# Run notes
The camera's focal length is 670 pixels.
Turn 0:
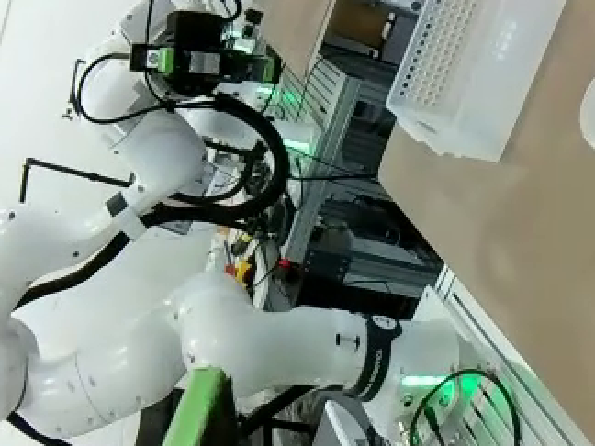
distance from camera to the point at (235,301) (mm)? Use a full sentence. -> The range from the camera to the point at (235,301) is 855 millimetres.
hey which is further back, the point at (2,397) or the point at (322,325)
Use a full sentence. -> Out of the point at (2,397) and the point at (322,325), the one further from the camera is the point at (322,325).
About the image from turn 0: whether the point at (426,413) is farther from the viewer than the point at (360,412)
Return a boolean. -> False
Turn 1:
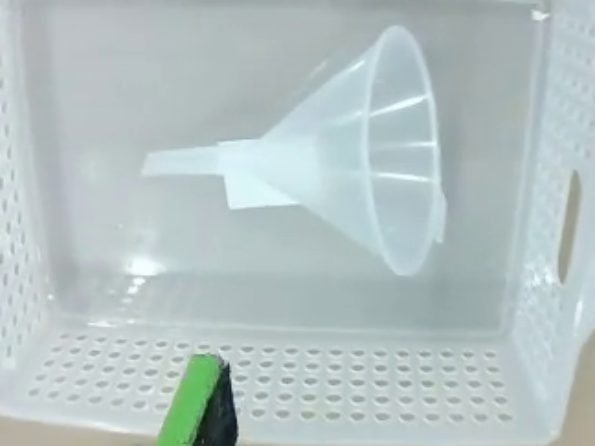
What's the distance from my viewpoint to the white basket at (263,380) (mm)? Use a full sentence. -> Seen from the camera, the white basket at (263,380) lies at a depth of 336 millimetres.
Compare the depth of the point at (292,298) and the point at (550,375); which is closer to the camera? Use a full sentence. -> Between the point at (550,375) and the point at (292,298), the nearer to the camera turns out to be the point at (550,375).
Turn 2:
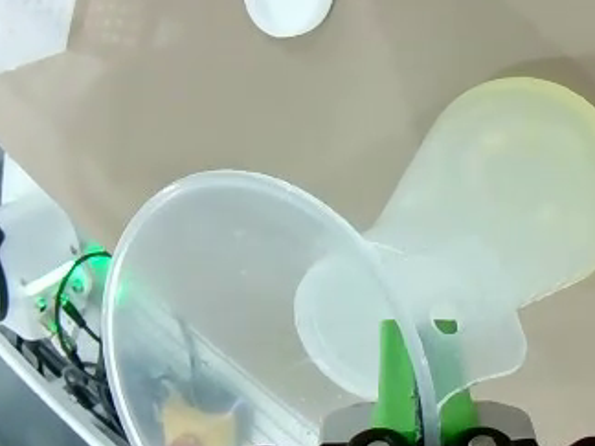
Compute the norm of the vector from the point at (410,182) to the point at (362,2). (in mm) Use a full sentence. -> The real-world distance between the point at (410,182) and the point at (362,2) is approximately 99 millimetres.
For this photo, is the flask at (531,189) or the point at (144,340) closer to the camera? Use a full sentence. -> Comparing how far the flask at (531,189) and the point at (144,340) are from the camera, the nearer is the point at (144,340).
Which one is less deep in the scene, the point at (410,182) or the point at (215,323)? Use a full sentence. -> Comparing the point at (410,182) and the point at (215,323), the smaller distance from the camera belongs to the point at (215,323).
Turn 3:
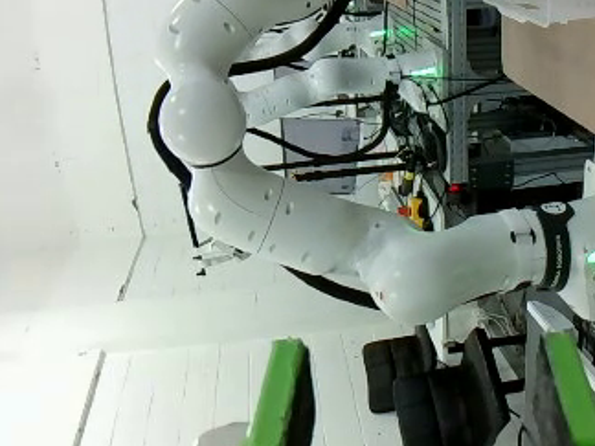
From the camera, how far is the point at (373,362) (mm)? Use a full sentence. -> Measured from the camera, the point at (373,362) is 3422 millimetres away.
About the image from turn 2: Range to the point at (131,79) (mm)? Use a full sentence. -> The point at (131,79) lies at roughly 457 millimetres from the camera.
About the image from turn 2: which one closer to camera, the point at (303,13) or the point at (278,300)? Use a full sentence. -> Of the point at (303,13) and the point at (278,300), the lower depth value goes to the point at (278,300).
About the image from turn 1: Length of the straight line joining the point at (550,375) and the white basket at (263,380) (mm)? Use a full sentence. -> The straight-line distance between the point at (550,375) and the white basket at (263,380) is 143 millimetres.
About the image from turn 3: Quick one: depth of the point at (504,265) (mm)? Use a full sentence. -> The point at (504,265) is at a depth of 842 millimetres.
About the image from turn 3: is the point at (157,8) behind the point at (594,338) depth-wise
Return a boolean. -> True
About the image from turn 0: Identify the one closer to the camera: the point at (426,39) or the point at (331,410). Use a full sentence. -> Comparing the point at (426,39) with the point at (331,410), the nearer to the camera is the point at (426,39).
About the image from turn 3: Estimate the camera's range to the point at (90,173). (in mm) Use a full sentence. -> The distance between the lens and the point at (90,173) is 4448 millimetres.
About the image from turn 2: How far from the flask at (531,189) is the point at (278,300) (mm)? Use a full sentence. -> Between the point at (278,300) and the flask at (531,189), the distance is 176 millimetres.
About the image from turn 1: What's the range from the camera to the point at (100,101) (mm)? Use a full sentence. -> The camera sees the point at (100,101) at a depth of 320 millimetres.
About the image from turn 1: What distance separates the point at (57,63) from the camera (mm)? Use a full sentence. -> Measured from the camera, the point at (57,63) is 314 millimetres away.
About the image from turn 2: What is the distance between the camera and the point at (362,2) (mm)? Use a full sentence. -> The point at (362,2) is at a depth of 333 millimetres.
